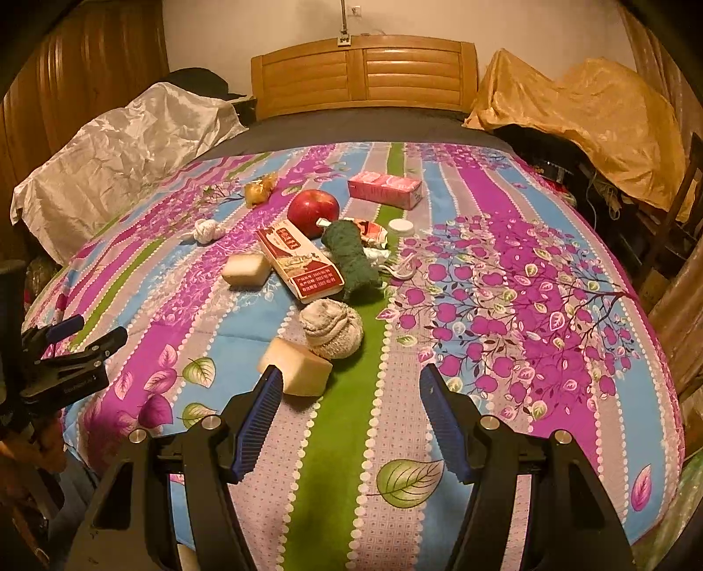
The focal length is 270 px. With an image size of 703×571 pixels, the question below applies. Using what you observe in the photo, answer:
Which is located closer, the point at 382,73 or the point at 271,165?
the point at 271,165

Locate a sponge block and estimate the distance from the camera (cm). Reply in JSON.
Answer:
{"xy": [296, 366], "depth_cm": 19.1}

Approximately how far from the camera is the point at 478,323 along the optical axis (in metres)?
0.257

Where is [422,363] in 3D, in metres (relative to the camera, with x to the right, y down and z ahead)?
(0.063, 0.056, 0.230)

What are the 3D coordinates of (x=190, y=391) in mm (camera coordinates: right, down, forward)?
(-157, 90, 221)

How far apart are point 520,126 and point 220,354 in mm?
1242

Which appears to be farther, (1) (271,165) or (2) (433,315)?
(1) (271,165)

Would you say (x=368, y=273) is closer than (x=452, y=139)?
Yes

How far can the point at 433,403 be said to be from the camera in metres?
0.100

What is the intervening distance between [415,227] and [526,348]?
0.807ft

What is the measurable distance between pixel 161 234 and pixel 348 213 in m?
0.423

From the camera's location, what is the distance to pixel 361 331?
239 mm

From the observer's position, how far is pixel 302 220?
0.376m

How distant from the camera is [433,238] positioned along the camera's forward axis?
36.9cm

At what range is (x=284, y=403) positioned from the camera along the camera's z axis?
0.215 meters

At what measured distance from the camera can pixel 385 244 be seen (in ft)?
1.135

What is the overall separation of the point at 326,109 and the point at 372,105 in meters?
0.309

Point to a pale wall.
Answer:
[263, 30]

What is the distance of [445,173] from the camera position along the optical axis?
0.563m

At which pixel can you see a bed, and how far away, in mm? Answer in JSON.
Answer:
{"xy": [549, 272], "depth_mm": 288}
